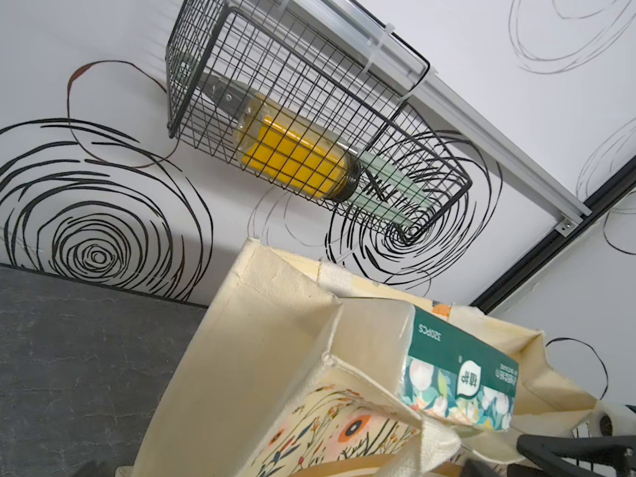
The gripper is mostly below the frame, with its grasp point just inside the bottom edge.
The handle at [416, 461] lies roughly 5 inches from the fingertips.
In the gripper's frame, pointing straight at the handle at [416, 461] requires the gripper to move down.
